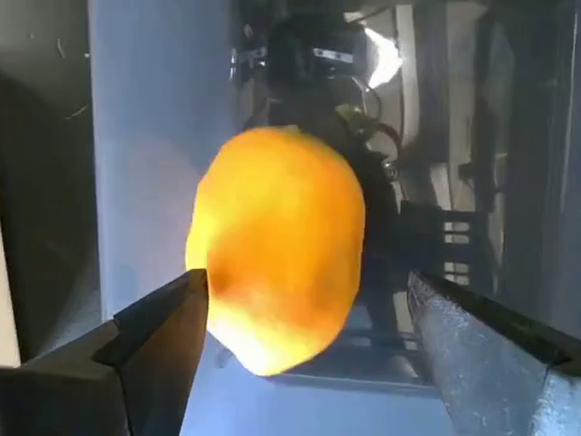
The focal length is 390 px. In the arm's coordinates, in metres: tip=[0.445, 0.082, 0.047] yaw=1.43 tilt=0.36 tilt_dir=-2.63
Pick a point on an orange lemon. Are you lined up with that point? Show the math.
Orange lemon: at (281, 248)
Spot straight below the gripper: (313, 290)
Error right in the image ≈ -0.007 m
Error up in the image ≈ 0.012 m
Image right, in the arm's axes = (cos(yaw), sin(yaw)) = (cos(1.43), sin(1.43)) = (0.140, 0.990)
Image up, in the arm's axes = (-sin(yaw), cos(yaw)) = (-0.990, 0.140)
Move = error right * image right + error up * image up = -0.007 * (0.140, 0.990) + 0.012 * (-0.990, 0.140) = (-0.013, -0.005) m
Goal = tip + move = (0.445, 0.082) + (-0.013, -0.005) = (0.432, 0.077) m
Distance to move = sqrt((-0.013)^2 + (-0.005)^2) = 0.014 m
Lined up (within 0.02 m)? 0.014 < 0.02, so yes
